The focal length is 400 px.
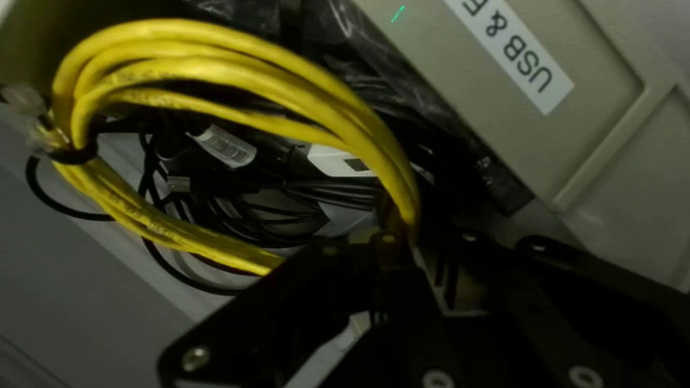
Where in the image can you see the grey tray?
(474, 75)

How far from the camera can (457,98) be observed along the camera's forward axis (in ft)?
0.370

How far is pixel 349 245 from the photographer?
4.72 inches

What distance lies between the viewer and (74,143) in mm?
147

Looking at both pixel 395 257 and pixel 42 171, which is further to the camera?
pixel 42 171

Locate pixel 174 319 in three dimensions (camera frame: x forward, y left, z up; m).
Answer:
(0.336, 0.146, -0.106)

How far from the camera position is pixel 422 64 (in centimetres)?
11.0

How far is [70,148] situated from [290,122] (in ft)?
0.286

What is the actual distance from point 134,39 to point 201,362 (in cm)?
9.3

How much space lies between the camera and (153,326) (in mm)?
339

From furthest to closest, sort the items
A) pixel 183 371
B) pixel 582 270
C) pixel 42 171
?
1. pixel 42 171
2. pixel 582 270
3. pixel 183 371

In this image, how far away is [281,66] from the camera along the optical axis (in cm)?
11.3

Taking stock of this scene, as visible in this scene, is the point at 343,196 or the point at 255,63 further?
the point at 343,196

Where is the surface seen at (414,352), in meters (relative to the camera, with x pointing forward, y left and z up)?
(0.071, -0.012, -0.028)

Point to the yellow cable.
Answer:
(227,67)

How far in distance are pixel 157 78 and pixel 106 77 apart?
1.9 cm

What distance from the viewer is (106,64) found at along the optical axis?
0.402 feet

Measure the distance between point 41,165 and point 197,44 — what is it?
266 mm

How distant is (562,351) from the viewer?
71 mm
